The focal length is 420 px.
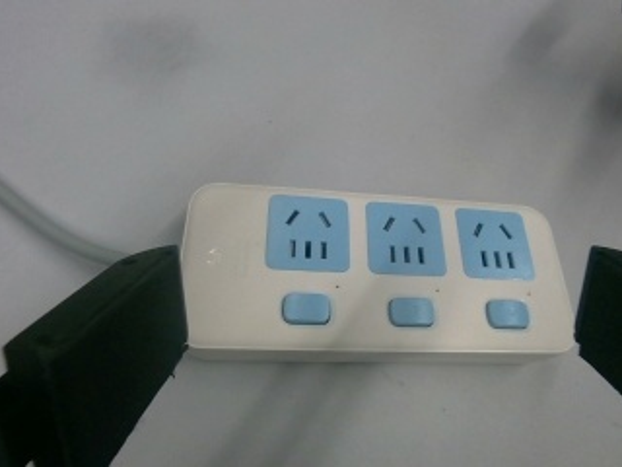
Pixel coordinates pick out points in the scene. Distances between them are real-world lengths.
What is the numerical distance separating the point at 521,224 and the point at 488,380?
0.07 meters

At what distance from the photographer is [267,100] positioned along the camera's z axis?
24.8 centimetres

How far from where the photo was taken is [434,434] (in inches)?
6.92

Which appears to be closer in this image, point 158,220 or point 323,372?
point 323,372

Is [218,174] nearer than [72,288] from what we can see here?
No

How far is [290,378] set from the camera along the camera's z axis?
18.1 centimetres

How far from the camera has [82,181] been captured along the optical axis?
0.21 m

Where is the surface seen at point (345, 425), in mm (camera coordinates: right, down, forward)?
(14, 80, 175)

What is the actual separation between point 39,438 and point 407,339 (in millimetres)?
127

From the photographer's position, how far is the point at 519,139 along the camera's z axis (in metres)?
0.26

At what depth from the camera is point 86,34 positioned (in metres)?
0.26

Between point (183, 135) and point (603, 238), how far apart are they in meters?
0.24

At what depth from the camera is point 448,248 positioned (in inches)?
7.13

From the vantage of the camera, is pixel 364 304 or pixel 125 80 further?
pixel 125 80

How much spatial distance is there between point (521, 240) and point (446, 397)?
0.08 m

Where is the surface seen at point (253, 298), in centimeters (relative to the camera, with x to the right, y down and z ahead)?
(-2.2, 2.5, 16.5)

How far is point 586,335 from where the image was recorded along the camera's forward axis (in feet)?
0.29

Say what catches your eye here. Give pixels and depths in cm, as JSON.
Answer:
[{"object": "power strip", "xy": [372, 279], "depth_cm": 17.2}]
